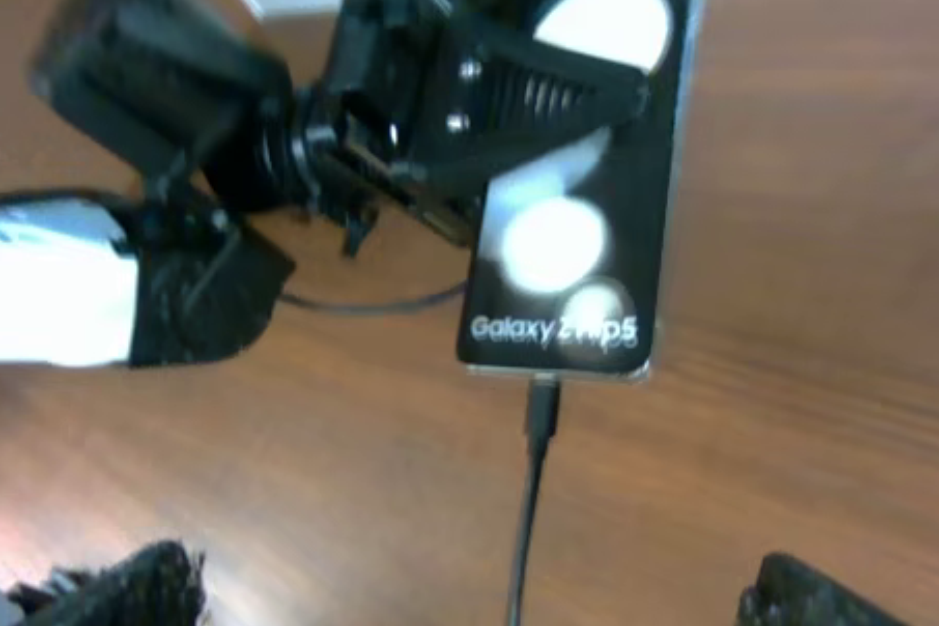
In the gripper's forward direction, the gap from the tips to the phone measures 126 mm.
In this image, the phone sits on the gripper's right.
